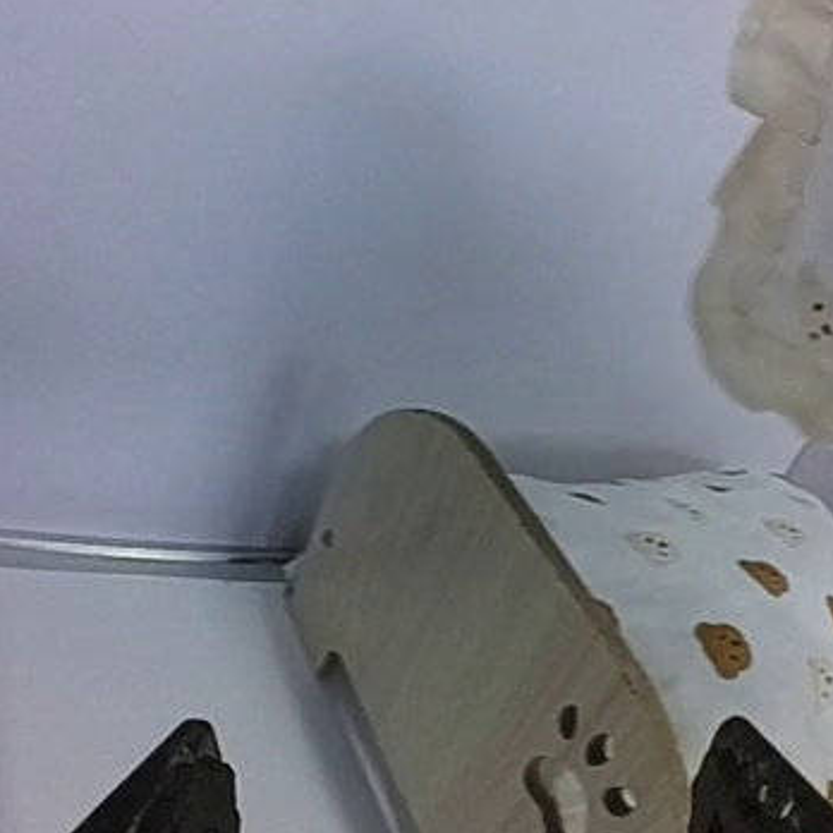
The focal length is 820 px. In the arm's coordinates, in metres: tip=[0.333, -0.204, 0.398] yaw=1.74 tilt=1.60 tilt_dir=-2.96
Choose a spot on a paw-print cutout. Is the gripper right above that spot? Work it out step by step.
Paw-print cutout: pixel (556, 788)
Going straight down, the gripper lands: below the picture
Offset right in the picture ~ 0.125 m
Offset up in the picture ~ 0.165 m
Picture right, in the arm's axes = (cos(yaw), sin(yaw)) = (cos(1.74), sin(1.74)) = (-0.168, 0.986)
Picture up, in the arm's axes = (-sin(yaw), cos(yaw)) = (-0.986, -0.168)
Move = offset right * picture right + offset up * picture up = 0.125 * (-0.168, 0.986) + 0.165 * (-0.986, -0.168) = (-0.184, 0.096) m
Goal = tip + move = (0.333, -0.204) + (-0.184, 0.096) = (0.149, -0.108) m
Distance to move = sqrt((-0.184)**2 + 0.096**2) = 0.208 m
Lined up (within 0.02 m)? 0.208 >= 0.02, so no
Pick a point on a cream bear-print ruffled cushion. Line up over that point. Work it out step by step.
Cream bear-print ruffled cushion: pixel (752, 616)
Going straight down, the gripper lands: below the picture
Offset right in the picture ~ 0.255 m
Offset up in the picture ~ 0.296 m
Picture right, in the arm's axes = (cos(yaw), sin(yaw)) = (cos(1.74), sin(1.74)) = (-0.168, 0.986)
Picture up, in the arm's axes = (-sin(yaw), cos(yaw)) = (-0.986, -0.168)
Move = offset right * picture right + offset up * picture up = 0.255 * (-0.168, 0.986) + 0.296 * (-0.986, -0.168) = (-0.335, 0.202) m
Goal = tip + move = (0.333, -0.204) + (-0.335, 0.202) = (-0.002, -0.002) m
Distance to move = sqrt((-0.335)**2 + 0.202**2) = 0.391 m
Lined up before moving (within 0.02 m)? 0.391 >= 0.02, so no
